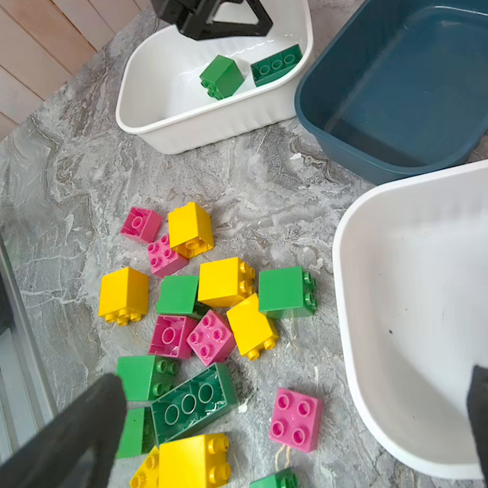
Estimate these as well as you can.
**Suppose the yellow brick near (125,284) gets bumped rightward in the photo. Does that move it toward the centre?**
yes

**If you're looking at the yellow brick near (125,284) in the image and want to look at the green lego near (289,284) next, which way do you shift your gaze, left or right?**
right

